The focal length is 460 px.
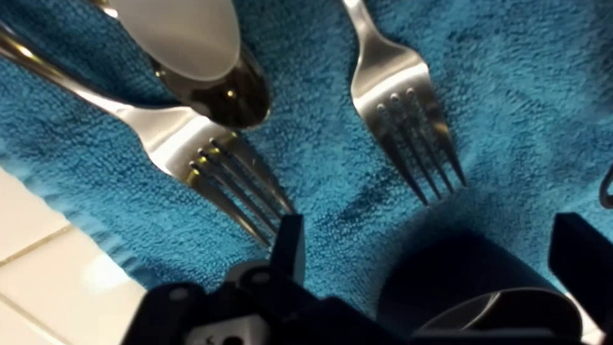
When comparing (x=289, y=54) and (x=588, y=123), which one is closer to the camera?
(x=289, y=54)

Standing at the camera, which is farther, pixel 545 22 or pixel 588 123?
pixel 588 123

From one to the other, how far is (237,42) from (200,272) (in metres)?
0.10

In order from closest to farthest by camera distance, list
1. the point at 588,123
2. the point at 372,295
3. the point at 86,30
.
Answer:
the point at 86,30 → the point at 588,123 → the point at 372,295

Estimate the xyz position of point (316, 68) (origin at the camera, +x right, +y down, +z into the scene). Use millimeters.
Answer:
(4, -37, 162)

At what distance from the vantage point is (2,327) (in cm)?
21.4

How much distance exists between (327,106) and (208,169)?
5.0cm

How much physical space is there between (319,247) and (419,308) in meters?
0.05

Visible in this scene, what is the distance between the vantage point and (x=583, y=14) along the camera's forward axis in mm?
158

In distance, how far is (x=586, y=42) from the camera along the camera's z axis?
6.44 inches

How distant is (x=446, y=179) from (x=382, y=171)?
0.03 meters

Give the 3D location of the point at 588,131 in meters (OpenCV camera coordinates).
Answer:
(0.120, -0.018, 0.187)

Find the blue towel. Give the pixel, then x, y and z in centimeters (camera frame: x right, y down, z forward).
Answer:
[521,101], at (8.5, -2.8, 17.6)

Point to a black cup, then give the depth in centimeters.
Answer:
(455, 273), 18.8 centimeters

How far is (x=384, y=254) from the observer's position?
0.675 ft

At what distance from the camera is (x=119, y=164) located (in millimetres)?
171

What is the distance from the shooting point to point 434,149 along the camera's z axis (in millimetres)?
179

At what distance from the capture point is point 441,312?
0.18 meters

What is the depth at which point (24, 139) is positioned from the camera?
0.16m

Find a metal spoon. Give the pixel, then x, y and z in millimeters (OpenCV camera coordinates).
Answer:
(245, 94), at (-20, -26, 153)

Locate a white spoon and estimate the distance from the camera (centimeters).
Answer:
(169, 12), 14.1 centimeters
